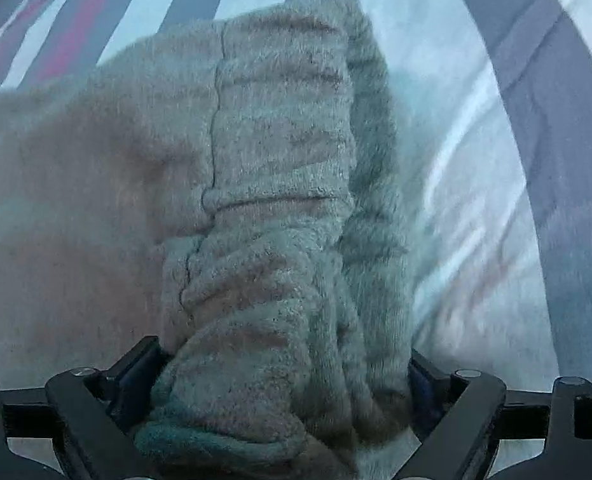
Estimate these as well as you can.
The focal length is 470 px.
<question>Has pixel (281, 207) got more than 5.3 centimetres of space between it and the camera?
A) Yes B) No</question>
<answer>A</answer>
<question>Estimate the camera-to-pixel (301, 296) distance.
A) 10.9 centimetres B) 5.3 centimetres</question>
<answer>A</answer>
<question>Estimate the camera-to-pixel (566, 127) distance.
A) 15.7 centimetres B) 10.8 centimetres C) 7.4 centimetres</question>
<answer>A</answer>
